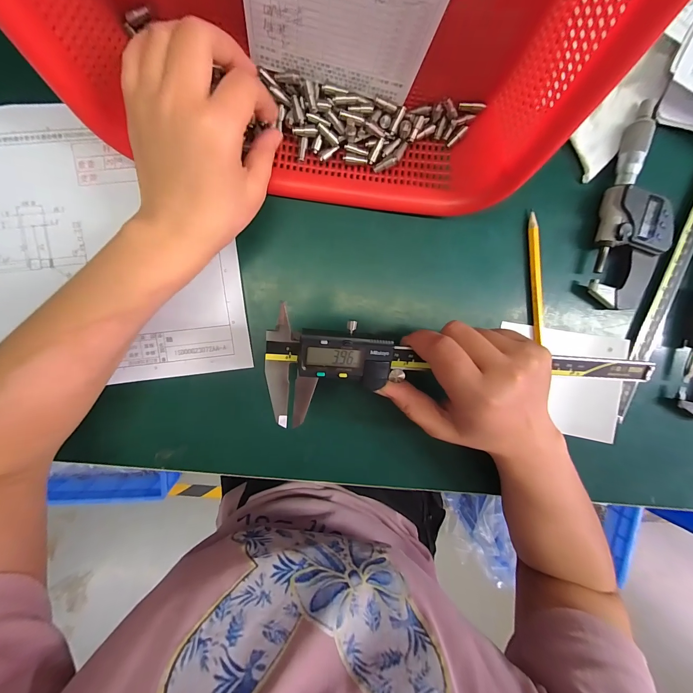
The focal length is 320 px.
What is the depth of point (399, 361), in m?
0.21
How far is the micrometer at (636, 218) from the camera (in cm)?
25.6
